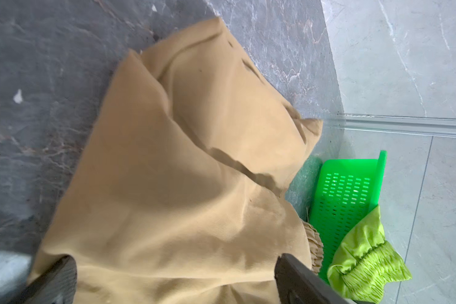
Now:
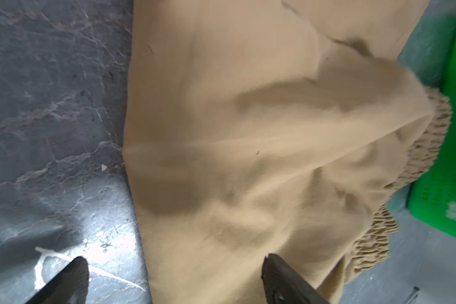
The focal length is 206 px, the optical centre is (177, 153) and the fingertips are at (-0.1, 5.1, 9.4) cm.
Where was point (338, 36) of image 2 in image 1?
[256, 171]
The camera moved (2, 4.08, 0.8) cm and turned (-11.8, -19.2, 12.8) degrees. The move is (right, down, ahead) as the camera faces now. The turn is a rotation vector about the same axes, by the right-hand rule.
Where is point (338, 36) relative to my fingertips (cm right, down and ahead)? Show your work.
In image 1: (256, 171)
Lens distortion: small, but non-square pixels can throw off triangulation
Estimated depth ~ 14.3 cm
Right of the camera ~ 11.2 cm
Down from the camera ~ -7.6 cm
Offset = (right, down, depth) - fingertips = (11.2, -7.6, 14.3) - (-0.1, 5.1, 9.4) = (11.3, -12.7, 4.9) cm
Would the fingertips close on that exact spot? no
